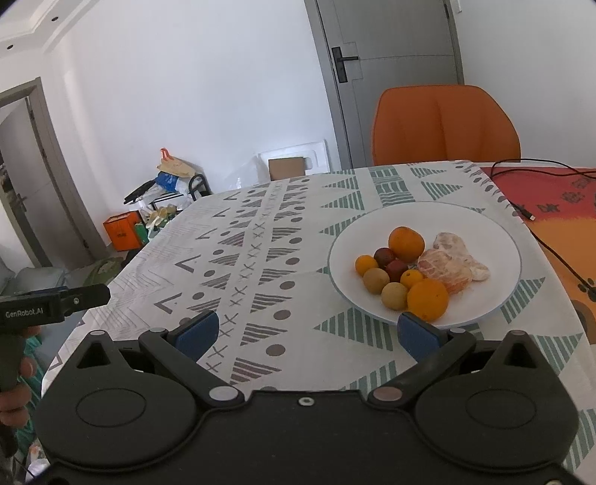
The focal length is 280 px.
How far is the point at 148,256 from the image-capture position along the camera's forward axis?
49.4cm

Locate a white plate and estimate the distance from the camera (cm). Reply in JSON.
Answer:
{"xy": [486, 238], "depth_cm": 27.3}

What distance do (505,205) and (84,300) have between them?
20.81 inches

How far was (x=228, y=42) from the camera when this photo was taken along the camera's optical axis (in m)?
1.445

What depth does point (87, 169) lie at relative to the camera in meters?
2.100

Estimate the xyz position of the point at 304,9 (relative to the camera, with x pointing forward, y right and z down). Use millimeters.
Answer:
(1267, 25, -1423)

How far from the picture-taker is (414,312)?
227 mm

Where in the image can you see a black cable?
(560,257)

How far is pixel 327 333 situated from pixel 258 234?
231 mm

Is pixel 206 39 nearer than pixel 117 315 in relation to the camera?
No

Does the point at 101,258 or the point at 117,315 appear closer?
the point at 117,315

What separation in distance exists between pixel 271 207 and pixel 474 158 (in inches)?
25.57

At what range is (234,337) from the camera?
28.2cm

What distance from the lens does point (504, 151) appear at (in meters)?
0.630

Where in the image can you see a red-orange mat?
(553, 193)

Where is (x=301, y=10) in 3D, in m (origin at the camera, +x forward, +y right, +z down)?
(1.273, 0.007, -1.418)

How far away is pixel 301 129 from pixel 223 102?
575mm

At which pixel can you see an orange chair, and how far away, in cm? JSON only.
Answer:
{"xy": [444, 126], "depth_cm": 72.9}

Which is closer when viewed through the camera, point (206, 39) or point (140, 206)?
point (206, 39)

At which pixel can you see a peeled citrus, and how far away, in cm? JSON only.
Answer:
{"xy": [448, 267], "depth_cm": 25.2}

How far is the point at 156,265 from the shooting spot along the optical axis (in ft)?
1.488

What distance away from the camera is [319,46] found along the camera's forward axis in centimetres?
139.3
